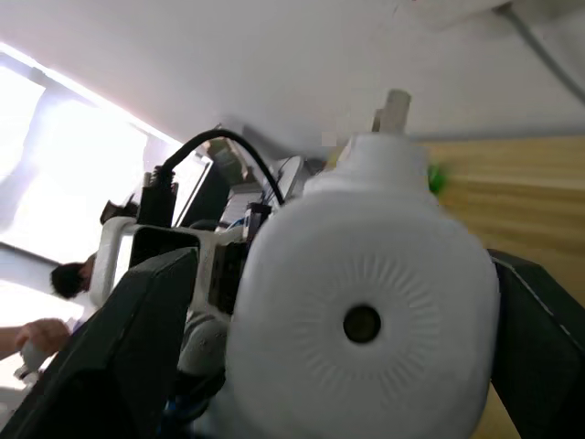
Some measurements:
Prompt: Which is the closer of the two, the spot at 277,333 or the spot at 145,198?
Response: spot at 277,333

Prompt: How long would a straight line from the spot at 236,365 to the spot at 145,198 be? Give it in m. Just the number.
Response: 0.125

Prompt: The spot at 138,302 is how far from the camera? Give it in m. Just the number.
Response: 0.067

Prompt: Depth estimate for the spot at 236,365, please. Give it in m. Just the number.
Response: 0.080

